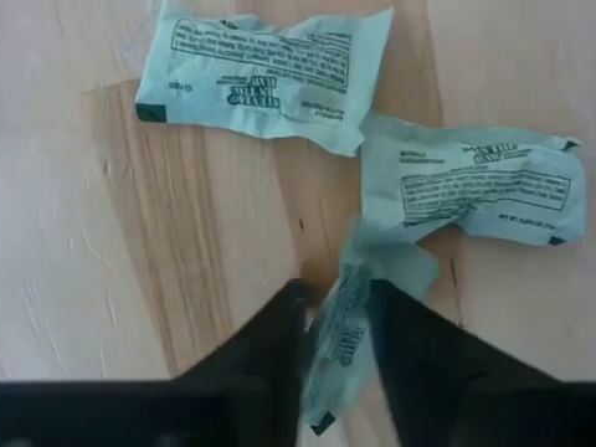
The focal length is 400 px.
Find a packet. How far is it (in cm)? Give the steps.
Position in the image: (251, 78)
Opposite edges: (151, 44), (375, 83)
Size in the image = √((375 − 151)² + (83 − 44)²) = 227 px
Real size ≈ 5.1 cm
Distance = focal length × real size / size in the image = 400 × 5.1 / 227 = 9.0 cm
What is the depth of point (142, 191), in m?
0.10
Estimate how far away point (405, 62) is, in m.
0.09
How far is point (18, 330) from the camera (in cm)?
10.4
